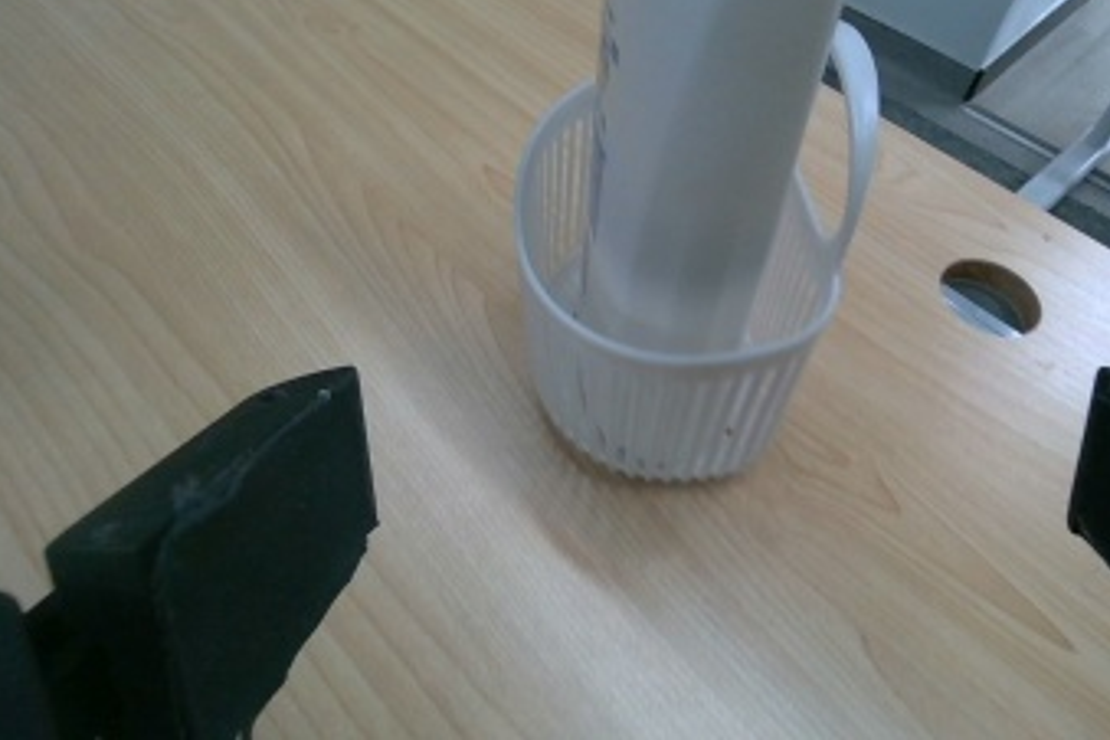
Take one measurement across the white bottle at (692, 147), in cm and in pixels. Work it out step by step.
Physical span: about 5.2 cm
Edges: (595, 140), (798, 156)
Span in pixels = sqrt((798 - 595)^2 + (156 - 140)^2) = 204 px
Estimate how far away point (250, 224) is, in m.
0.325
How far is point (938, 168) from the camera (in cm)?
40.4
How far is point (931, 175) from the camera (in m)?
0.399
